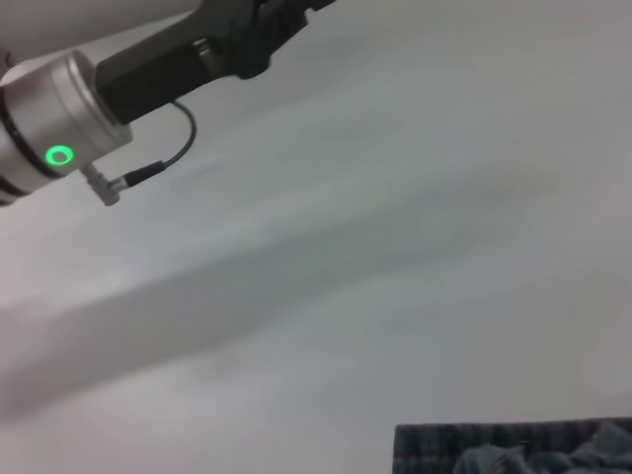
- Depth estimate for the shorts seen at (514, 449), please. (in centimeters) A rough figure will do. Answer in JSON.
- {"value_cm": 30}
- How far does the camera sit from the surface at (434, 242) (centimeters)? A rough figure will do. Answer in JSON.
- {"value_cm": 38}
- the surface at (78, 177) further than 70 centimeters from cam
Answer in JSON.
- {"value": false}
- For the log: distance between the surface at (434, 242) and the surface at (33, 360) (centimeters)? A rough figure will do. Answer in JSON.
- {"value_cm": 27}
